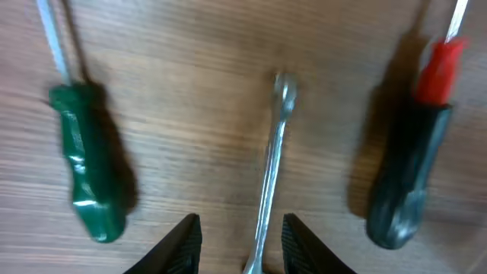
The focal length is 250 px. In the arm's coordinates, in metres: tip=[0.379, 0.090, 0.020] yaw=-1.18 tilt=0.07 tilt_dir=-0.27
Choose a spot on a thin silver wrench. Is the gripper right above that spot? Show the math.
Thin silver wrench: pixel (272, 152)
Going straight down, the gripper lands at: (239, 181)
Error right in the image ≈ 0.015 m
Error up in the image ≈ 0.016 m
Image right, in the arm's axes = (cos(yaw), sin(yaw)) = (cos(-1.18), sin(-1.18)) = (0.381, -0.925)
Image up, in the arm's axes = (-sin(yaw), cos(yaw)) = (0.925, 0.381)
Move = error right · image right + error up · image up = 0.015 · (0.381, -0.925) + 0.016 · (0.925, 0.381) = (0.021, -0.008) m
Target = tip + move = (0.379, 0.090) + (0.021, -0.008) = (0.400, 0.082) m
Length of the move = √(0.021² + (-0.008)²) = 0.022 m
Lined up (within 0.02 m)? 0.022 ≥ 0.02, so no
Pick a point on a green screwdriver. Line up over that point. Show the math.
Green screwdriver: pixel (87, 171)
Going straight down, the gripper lands at: (239, 181)
Error right in the image ≈ -0.063 m
Error up in the image ≈ 0.016 m
Image right, in the arm's axes = (cos(yaw), sin(yaw)) = (cos(-1.18), sin(-1.18)) = (0.381, -0.925)
Image up, in the arm's axes = (-sin(yaw), cos(yaw)) = (0.925, 0.381)
Move = error right · image right + error up · image up = -0.063 · (0.381, -0.925) + 0.016 · (0.925, 0.381) = (-0.009, 0.064) m
Target = tip + move = (0.379, 0.090) + (-0.009, 0.064) = (0.370, 0.154) m
Length of the move = √((-0.009)² + 0.064²) = 0.065 m
Lined up to begin with (within 0.02 m)? 0.065 ≥ 0.02, so no
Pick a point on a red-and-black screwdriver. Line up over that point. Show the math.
Red-and-black screwdriver: pixel (411, 171)
Going straight down, the gripper lands at: (239, 181)
Error right in the image ≈ 0.073 m
Error up in the image ≈ 0.014 m
Image right, in the arm's axes = (cos(yaw), sin(yaw)) = (cos(-1.18), sin(-1.18)) = (0.381, -0.925)
Image up, in the arm's axes = (-sin(yaw), cos(yaw)) = (0.925, 0.381)
Move = error right · image right + error up · image up = 0.073 · (0.381, -0.925) + 0.014 · (0.925, 0.381) = (0.041, -0.062) m
Target = tip + move = (0.379, 0.090) + (0.041, -0.062) = (0.420, 0.028) m
Length of the move = √(0.041² + (-0.062)²) = 0.074 m
Lined up to begin with (within 0.02 m)? 0.074 ≥ 0.02, so no
